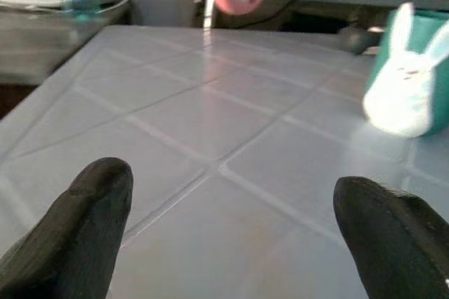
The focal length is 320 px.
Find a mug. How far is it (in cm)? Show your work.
Pixel: (421, 70)
Edge pixels: (413, 5), (413, 137)
Size in the image = 137 - 5 = 132 px
Real size ~ 11.1 cm
Depth = focal length * real size / size in the image = 320 * 11.1 / 132 = 26.9 cm
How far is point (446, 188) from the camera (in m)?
0.219
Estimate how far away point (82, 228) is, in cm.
6.6
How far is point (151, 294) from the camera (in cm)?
13.1
